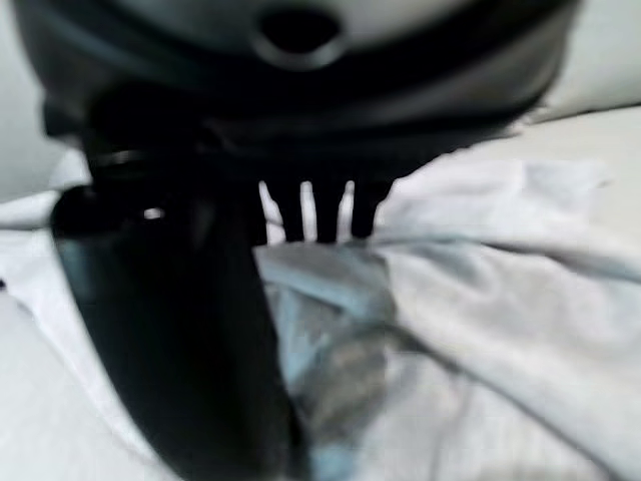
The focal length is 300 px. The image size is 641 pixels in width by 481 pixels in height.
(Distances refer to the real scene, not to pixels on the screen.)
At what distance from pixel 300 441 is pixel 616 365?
0.125 metres

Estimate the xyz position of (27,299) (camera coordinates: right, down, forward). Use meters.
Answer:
(-0.163, 0.027, 0.168)

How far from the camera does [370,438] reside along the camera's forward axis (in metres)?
0.106

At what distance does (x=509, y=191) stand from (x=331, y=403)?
12.7cm

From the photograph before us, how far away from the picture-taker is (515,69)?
5.2 cm

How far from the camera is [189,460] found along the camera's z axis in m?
0.077

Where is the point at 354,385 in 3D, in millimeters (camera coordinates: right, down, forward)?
(13, 53, 118)

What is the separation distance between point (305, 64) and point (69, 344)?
16.9 centimetres

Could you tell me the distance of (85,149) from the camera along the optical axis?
0.056 m

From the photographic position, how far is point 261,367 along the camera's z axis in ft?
0.270

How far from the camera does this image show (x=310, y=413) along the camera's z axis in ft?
0.363

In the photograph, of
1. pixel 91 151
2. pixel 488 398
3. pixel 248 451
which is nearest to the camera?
pixel 91 151

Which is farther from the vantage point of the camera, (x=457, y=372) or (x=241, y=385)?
(x=457, y=372)

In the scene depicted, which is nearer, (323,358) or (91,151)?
(91,151)

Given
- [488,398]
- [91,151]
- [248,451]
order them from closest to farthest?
[91,151] < [248,451] < [488,398]

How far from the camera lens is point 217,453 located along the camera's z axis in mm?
78

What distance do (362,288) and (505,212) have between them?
0.284ft

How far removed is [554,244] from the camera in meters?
0.120

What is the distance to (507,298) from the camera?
98 millimetres

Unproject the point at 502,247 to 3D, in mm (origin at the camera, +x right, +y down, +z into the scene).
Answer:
(76, -2, 125)

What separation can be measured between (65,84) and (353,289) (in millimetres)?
81

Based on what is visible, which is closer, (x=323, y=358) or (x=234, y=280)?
(x=234, y=280)

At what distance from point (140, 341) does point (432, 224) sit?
11.0 centimetres
